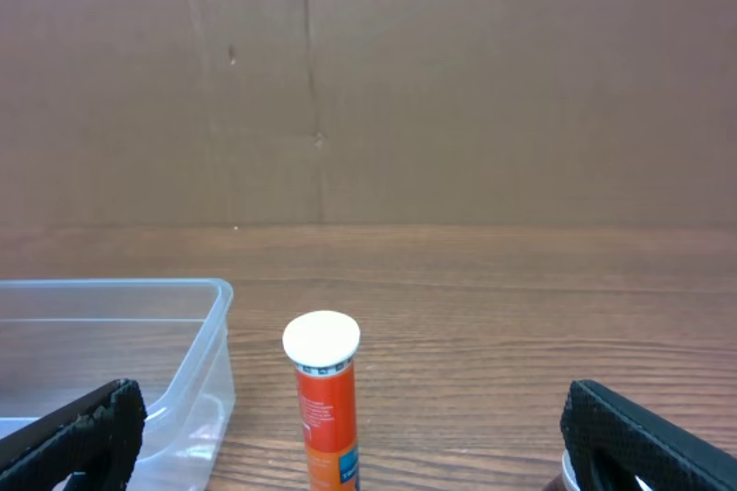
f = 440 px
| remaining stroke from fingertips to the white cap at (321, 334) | 92 mm |
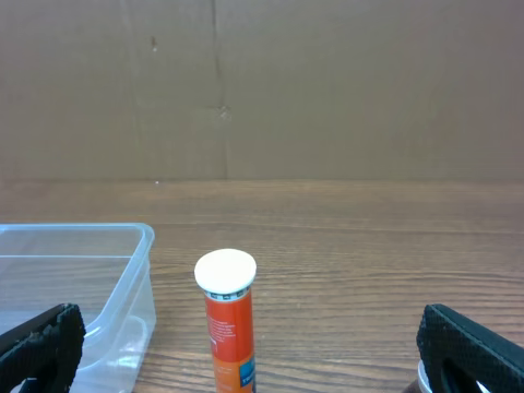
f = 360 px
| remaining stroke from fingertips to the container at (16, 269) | 223 mm |
